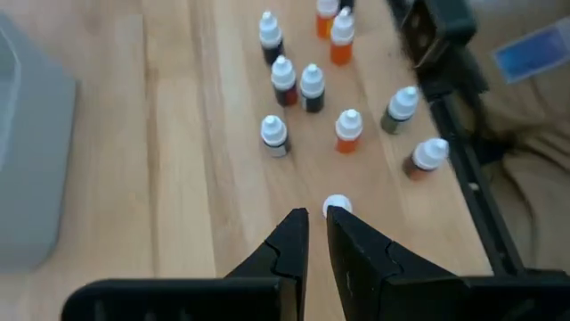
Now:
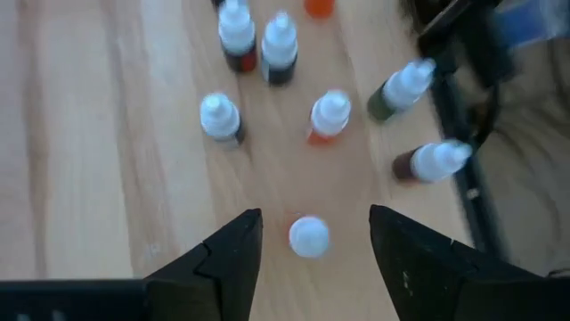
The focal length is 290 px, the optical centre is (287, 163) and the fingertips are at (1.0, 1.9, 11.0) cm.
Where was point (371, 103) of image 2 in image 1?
[382, 120]
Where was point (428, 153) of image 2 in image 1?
[421, 148]
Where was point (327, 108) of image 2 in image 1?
[345, 119]
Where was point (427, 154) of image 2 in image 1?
[421, 148]
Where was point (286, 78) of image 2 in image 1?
[319, 108]
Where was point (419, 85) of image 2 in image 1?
[410, 100]
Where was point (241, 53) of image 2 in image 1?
[286, 89]
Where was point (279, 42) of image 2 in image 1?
[310, 80]
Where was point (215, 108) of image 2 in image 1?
[271, 123]
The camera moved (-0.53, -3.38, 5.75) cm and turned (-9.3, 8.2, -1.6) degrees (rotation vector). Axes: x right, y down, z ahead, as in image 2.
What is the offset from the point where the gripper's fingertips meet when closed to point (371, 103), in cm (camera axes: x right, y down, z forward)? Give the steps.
Match in image 1: (382, 120)
Lens distortion: small
Corrected for the turn = (382, 120) rotated by (9.3, -8.2, 1.6) degrees = (342, 75)
Disparity in x = 342 − 371 = -29 px
Pixels from centre = 342 − 287 = 55 px
Depth = (focal length × move right − pixels from centre × move ahead) ÷ disparity = (290 × (-0.53) − 55 × 5.75) ÷ (-29) = (-153.7 − 316.25) ÷ (-29) = -469.95 ÷ (-29) = 16.2 cm
Right of the camera = (x − centre x) × depth ÷ focal length = (371 − 287) × 16.2 ÷ 290 = 4.7 cm
Down from the camera = (y − centre y) × depth ÷ focal length = (103 − 163) × 16.2 ÷ 290 = -3.4 cm
Offset = (right, down, depth) − fingertips = (4.7, -3.4, 16.2) − (1.0, 1.9, 11.0) = (3.7, -5.3, 5.2) cm
If I closed now, would that point be between the fingertips? no
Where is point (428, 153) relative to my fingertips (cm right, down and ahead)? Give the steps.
Match in image 1: (421, 148)
Lens distortion: small
Corrected for the turn = (421, 148) rotated by (9.3, -8.2, 1.6) degrees = (377, 105)
Disparity in x = 377 − 428 = -51 px
Pixels from centre = 377 − 287 = 90 px
Depth = (focal length × move right − pixels from centre × move ahead) ÷ disparity = (290 × (-0.53) − 90 × 5.75) ÷ (-51) = (-153.7 − 517.5) ÷ (-51) = -671.2 ÷ (-51) = 13.2 cm
Right of the camera = (x − centre x) × depth ÷ focal length = (428 − 287) × 13.2 ÷ 290 = 6.4 cm
Down from the camera = (y − centre y) × depth ÷ focal length = (153 − 163) × 13.2 ÷ 290 = -0.5 cm
Offset = (right, down, depth) − fingertips = (6.4, -0.5, 13.2) − (1.0, 1.9, 11.0) = (5.4, -2.4, 2.2) cm
If I closed now, would that point be between the fingertips? no
